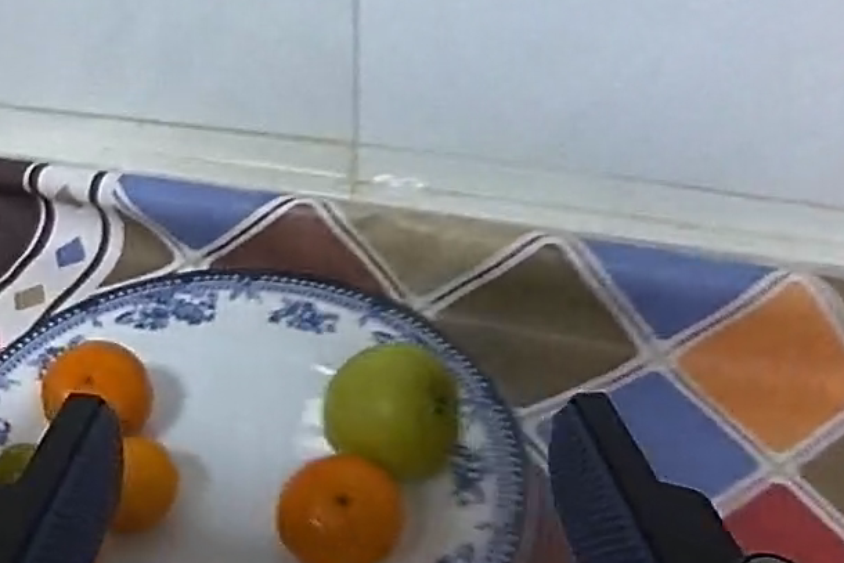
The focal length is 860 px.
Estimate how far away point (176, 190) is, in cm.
39.3
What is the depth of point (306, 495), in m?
0.25
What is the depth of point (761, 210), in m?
0.35
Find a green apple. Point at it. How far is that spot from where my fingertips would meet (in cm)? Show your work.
Where the fingertips would meet: at (343, 411), depth ≈ 12.9 cm
Green apple: at (389, 401), depth ≈ 27.7 cm
Ahead = object depth - fingertip depth = 27.7 - 12.9 = 14.8 cm
Right of the fingertips ≈ 1.6 cm
Down from the fingertips ≈ 3.8 cm
Distance = sqrt(ahead^2 + right^2 + down^2) = sqrt(14.8^2 + 1.6^2 + 3.8^2) = 15.4 cm
